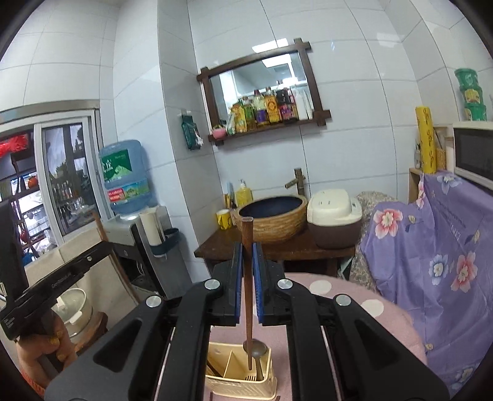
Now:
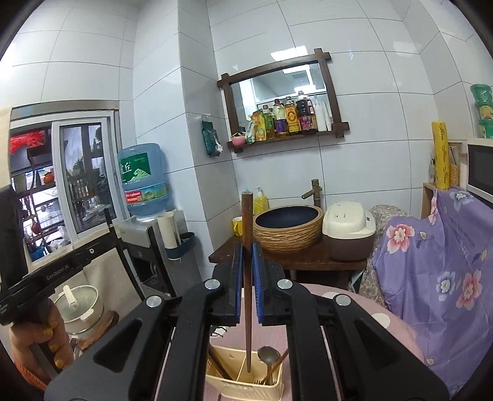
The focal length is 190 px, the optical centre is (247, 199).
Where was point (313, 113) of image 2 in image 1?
[293, 102]
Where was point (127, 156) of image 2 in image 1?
[108, 154]
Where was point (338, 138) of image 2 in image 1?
[320, 126]
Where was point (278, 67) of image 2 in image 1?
[258, 58]
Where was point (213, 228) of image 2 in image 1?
[196, 222]
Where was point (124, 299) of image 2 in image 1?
[114, 300]
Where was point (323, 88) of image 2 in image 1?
[305, 79]
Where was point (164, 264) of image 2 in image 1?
[150, 262]
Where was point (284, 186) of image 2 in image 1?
[267, 177]
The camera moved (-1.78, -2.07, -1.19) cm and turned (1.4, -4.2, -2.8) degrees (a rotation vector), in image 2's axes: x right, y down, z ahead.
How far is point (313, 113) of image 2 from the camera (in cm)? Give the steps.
Match in image 1: (293, 102)
Lens distortion: too large to triangulate
Estimated depth ~ 91.7 cm
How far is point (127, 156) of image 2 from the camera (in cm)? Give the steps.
Match in image 1: (108, 154)
Lens distortion: too large to triangulate
Estimated depth ~ 81.0 cm
